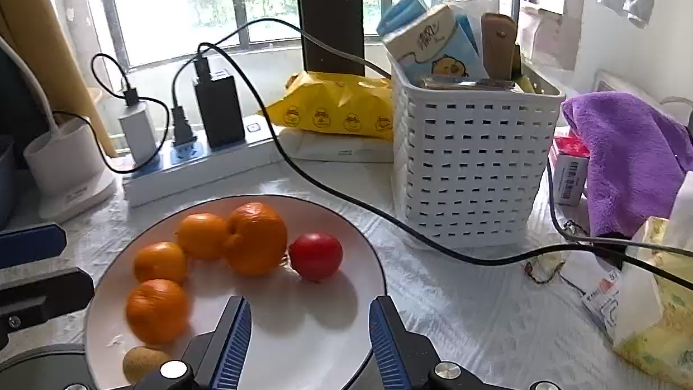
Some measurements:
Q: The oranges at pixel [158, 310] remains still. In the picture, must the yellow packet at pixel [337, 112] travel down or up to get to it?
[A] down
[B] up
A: [A]
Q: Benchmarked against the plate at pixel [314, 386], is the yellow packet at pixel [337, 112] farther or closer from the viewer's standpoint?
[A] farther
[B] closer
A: [A]
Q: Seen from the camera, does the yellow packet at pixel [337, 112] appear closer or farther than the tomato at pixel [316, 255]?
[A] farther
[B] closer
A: [A]
